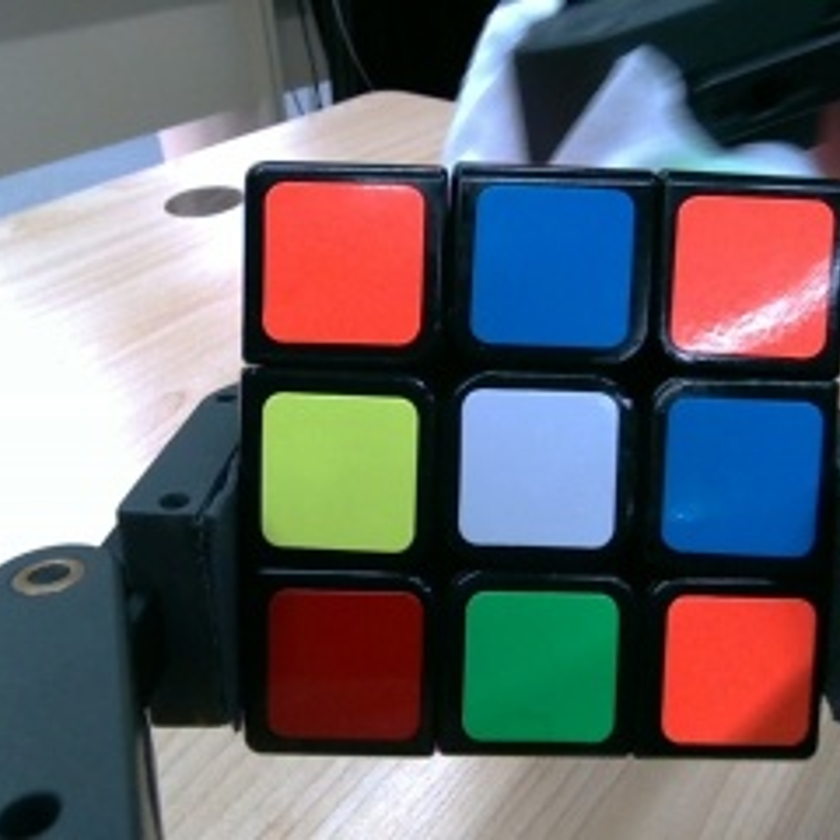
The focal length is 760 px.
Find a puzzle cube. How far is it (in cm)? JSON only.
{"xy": [540, 460], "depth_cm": 7.8}
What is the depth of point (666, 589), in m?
0.078
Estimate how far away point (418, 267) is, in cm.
7.6
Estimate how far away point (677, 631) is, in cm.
7.8
